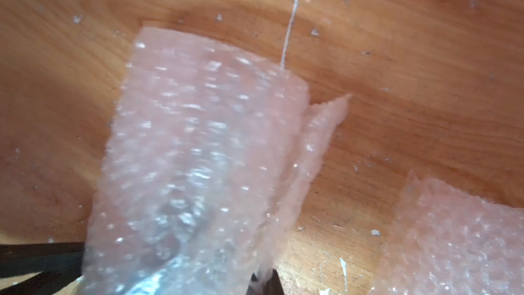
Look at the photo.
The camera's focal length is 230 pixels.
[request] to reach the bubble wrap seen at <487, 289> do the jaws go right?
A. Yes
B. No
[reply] A.
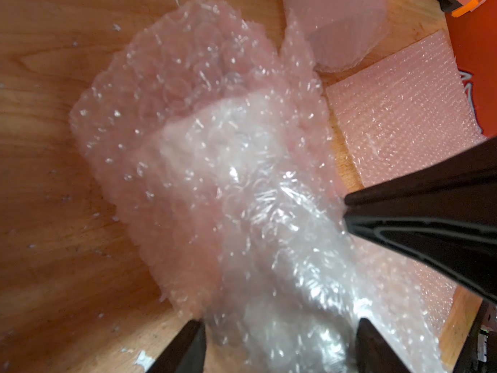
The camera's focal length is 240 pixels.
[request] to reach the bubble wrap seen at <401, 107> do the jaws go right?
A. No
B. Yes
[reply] B.
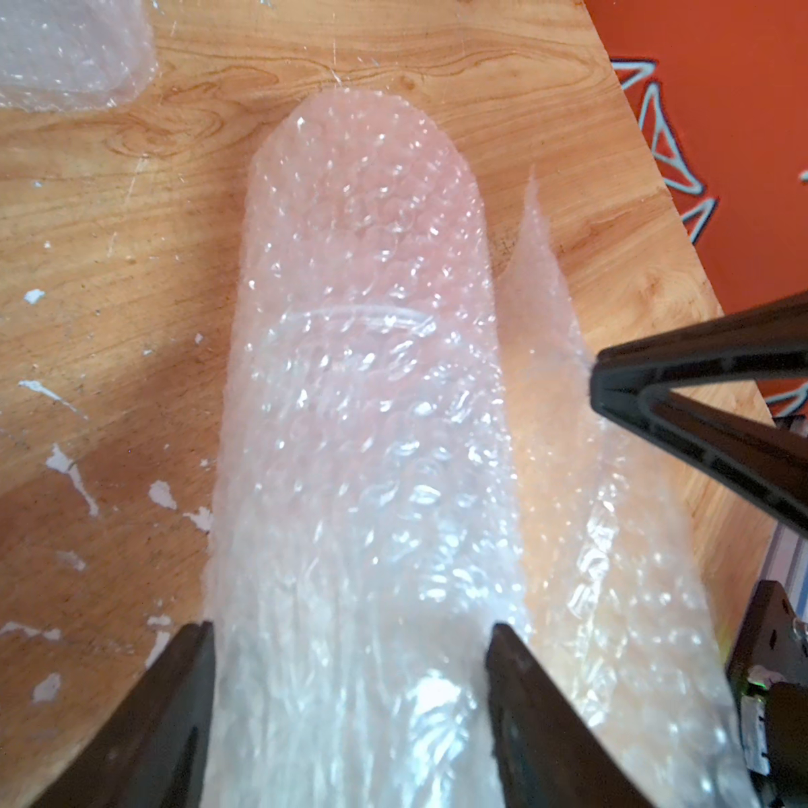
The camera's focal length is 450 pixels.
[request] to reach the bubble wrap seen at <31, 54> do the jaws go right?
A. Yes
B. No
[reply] B.
